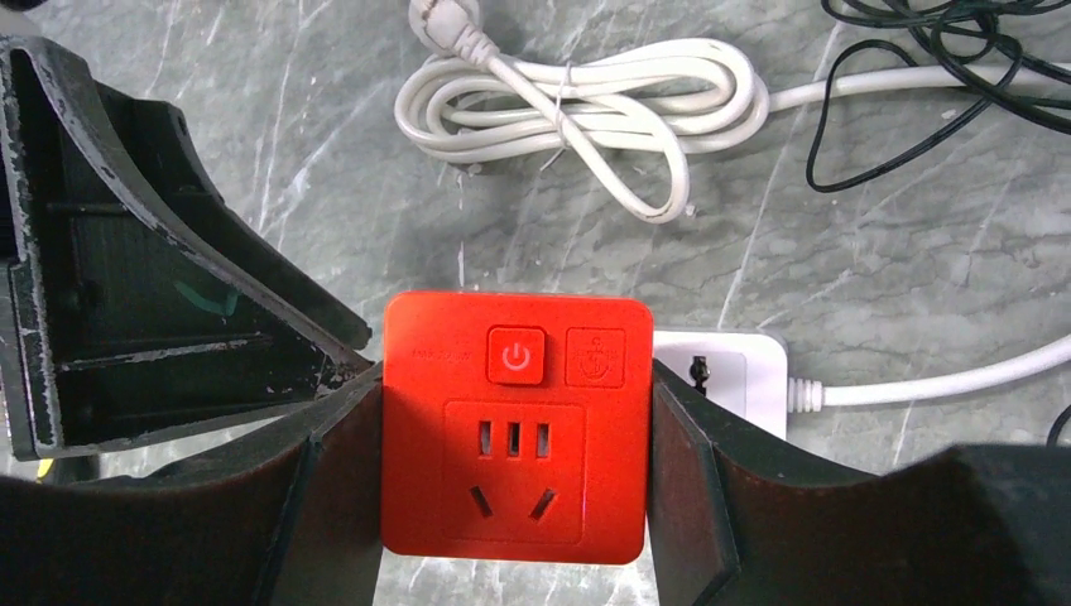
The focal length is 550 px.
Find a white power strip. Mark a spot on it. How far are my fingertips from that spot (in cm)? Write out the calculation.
Where the fingertips would meet: pixel (524, 369), depth ≈ 14.9 cm
White power strip: pixel (745, 356), depth ≈ 20.0 cm
Ahead = object depth - fingertip depth = 20.0 - 14.9 = 5.1 cm
Right of the fingertips ≈ 7.9 cm
Down from the fingertips ≈ 0.2 cm
Straight-line distance = √(ahead² + right² + down²) = √(5.1² + 7.9² + 0.2²) = 9.4 cm
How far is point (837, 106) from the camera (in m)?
0.215
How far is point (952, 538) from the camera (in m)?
0.039
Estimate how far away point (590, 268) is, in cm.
25.6
